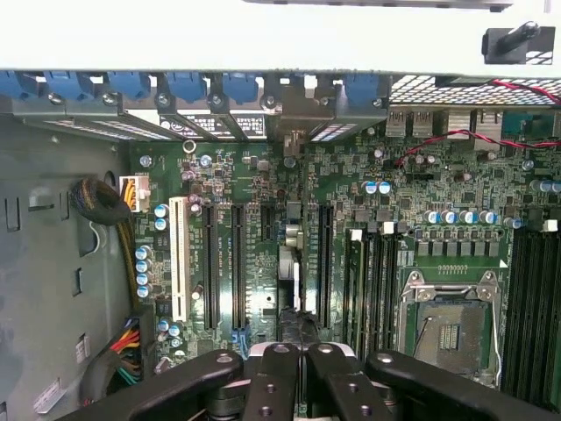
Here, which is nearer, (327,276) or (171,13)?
(171,13)

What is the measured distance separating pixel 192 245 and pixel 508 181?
231mm

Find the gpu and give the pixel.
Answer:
(294, 281)

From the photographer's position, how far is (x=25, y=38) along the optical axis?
8.7 cm

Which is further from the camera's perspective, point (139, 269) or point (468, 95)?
point (139, 269)

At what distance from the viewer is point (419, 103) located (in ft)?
0.66

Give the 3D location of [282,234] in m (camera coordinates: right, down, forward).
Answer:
(0.002, 0.014, 0.246)

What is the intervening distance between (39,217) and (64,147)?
39 mm

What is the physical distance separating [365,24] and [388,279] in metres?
0.19

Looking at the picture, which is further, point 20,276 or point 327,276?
point 327,276

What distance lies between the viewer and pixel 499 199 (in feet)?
0.81

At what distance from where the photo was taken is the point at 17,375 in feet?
0.47

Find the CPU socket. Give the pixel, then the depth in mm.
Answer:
[448,330], 255 mm

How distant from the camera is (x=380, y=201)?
245 millimetres

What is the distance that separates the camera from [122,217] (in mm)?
195

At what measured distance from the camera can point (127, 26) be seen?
88 millimetres

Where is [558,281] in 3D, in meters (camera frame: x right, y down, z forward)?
(0.207, 0.050, 0.253)

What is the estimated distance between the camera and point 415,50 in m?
0.09
